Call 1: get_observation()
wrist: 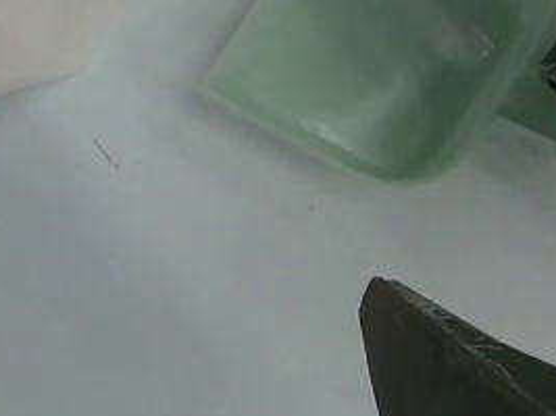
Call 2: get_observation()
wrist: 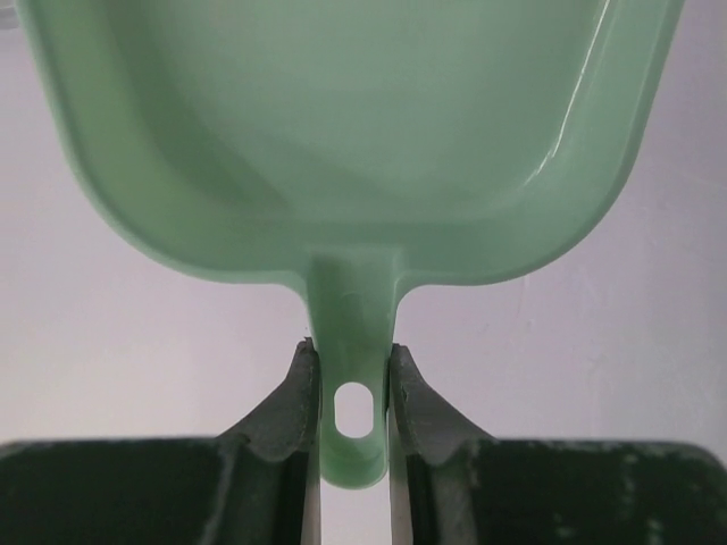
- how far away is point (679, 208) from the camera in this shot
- 35.7 cm
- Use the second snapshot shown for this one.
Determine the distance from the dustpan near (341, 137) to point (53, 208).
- 42.4 cm
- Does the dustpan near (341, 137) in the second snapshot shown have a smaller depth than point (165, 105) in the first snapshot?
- Yes
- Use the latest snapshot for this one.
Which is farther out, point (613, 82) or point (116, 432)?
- Point (116, 432)
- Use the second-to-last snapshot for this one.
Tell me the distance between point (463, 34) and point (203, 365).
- 22.4 cm
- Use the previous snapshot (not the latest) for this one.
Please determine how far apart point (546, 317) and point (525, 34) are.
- 13.9 cm
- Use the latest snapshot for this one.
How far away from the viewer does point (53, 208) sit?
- 43.0 cm
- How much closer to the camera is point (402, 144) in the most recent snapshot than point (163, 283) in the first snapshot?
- 33.1 cm
